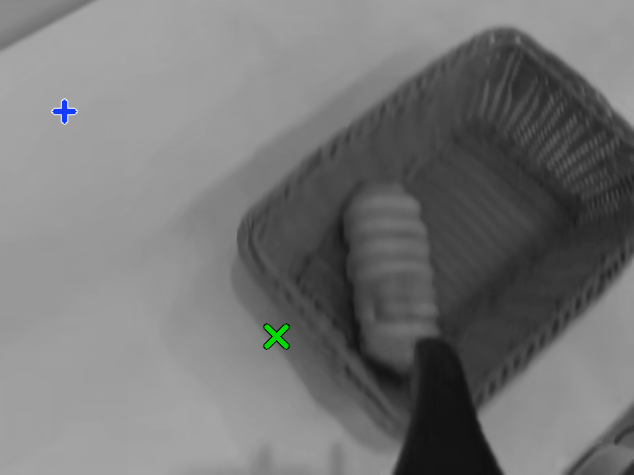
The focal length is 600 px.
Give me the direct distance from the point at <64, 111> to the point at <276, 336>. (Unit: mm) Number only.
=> 273
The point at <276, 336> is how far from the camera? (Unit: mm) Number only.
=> 446
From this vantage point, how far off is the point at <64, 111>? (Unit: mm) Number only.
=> 526
